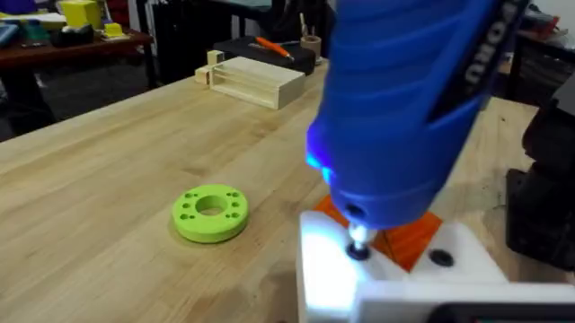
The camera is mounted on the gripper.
Next, the distance between the spot at <30, 274> and the spot at <230, 29>. Report lengths in centimeters.

245.3 cm.

What's the distance from my viewpoint to the spot at <30, 274>, in centimeters?

31.7 cm.

need distance the spot at <499, 196> to the spot at <472, 185>
Report lengths in centimeters.

3.8 cm.

The spot at <133, 224> to the spot at <180, 183>, how far, in centimeters?

8.8 cm.

